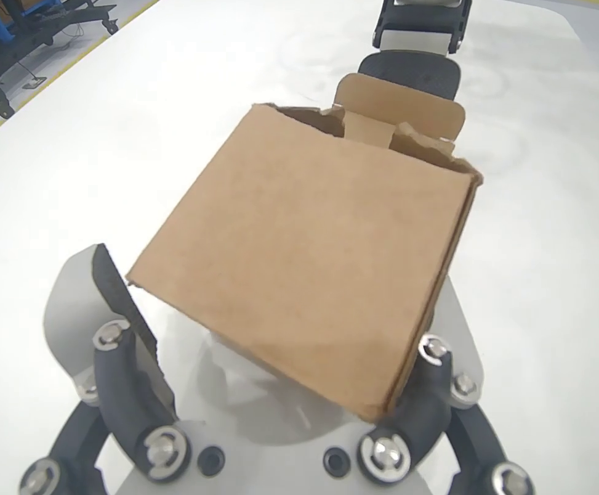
Judging by eye, the spot at pixel (385, 156) is 10 cm from the camera.
The carton at pixel (306, 257) sits 9 cm from the camera.
The Euclidean distance from the spot at pixel (370, 429) to the carton at pixel (306, 257) measures 5 cm.
Comparing the spot at pixel (5, 319) and the spot at pixel (244, 421), the more distant object is the spot at pixel (5, 319).
The range from the camera to the spot at pixel (587, 217) is 20 cm.
In this image, the depth of the spot at pixel (372, 166) is roughly 10 cm.
Looking through the camera, the spot at pixel (365, 222) is about 9 cm away.
